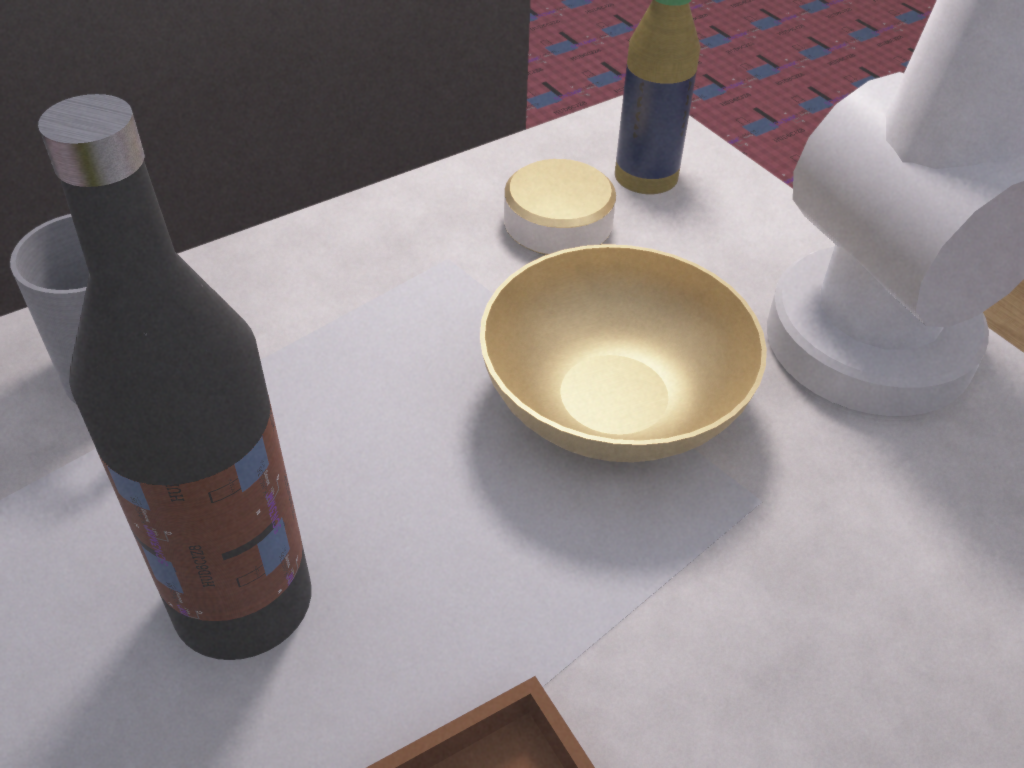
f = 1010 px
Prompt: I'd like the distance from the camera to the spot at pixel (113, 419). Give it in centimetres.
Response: 39.5 cm.

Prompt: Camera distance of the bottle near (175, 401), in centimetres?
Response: 39.4 cm.

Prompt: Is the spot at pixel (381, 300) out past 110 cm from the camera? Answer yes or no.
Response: No.

